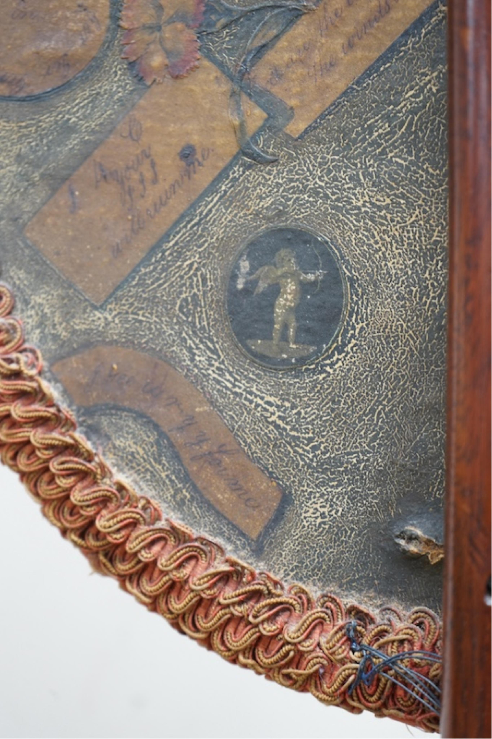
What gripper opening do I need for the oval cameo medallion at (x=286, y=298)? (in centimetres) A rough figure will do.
Edge to edge, the oval cameo medallion at (x=286, y=298) spans 3 centimetres.
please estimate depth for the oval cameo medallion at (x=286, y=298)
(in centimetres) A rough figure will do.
The depth of the oval cameo medallion at (x=286, y=298) is 32 centimetres.
